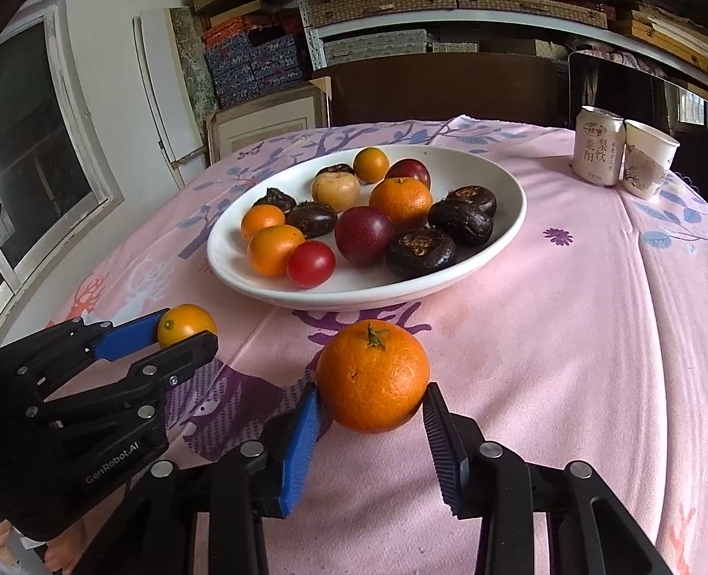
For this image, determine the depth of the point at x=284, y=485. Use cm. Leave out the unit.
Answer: 6.3
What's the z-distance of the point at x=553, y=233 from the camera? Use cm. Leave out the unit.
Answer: 21.3
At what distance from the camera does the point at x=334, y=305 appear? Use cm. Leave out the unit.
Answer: 15.4
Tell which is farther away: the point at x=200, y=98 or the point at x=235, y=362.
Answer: point at x=200, y=98
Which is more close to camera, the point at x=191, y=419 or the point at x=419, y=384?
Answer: point at x=419, y=384
